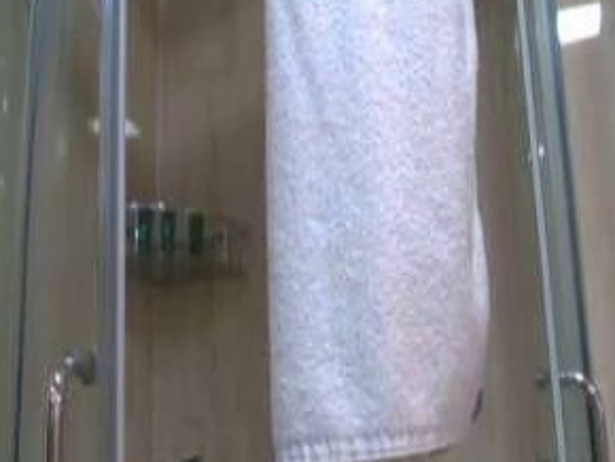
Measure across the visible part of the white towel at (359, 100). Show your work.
Actual size ≈ 16.1 cm
Endpoints: (269, 102), (474, 99)
Size in the image = sqrt((474 - 269)^2 + (102 - 99)^2) = 205 px
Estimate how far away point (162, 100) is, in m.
1.549
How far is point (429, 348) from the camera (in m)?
0.480
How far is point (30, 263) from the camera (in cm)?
56.4
